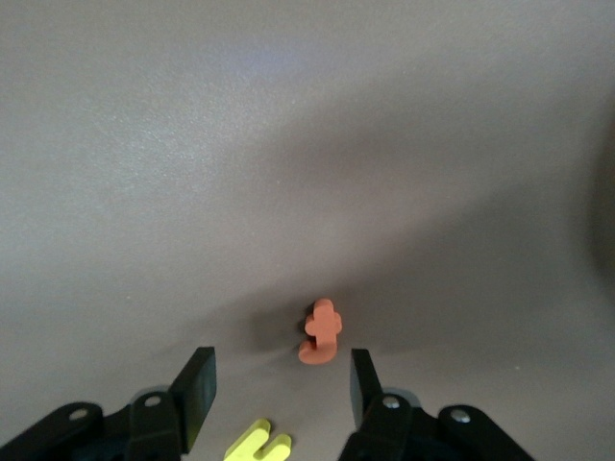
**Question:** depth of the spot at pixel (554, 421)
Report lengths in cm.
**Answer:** 18.9

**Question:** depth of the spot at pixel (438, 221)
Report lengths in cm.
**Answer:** 16.6

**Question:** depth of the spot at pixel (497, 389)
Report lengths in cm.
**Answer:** 18.6

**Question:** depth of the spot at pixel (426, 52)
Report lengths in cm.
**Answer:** 14.9

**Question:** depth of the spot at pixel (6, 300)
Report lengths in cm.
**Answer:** 18.0

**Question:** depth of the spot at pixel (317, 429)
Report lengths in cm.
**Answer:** 19.4

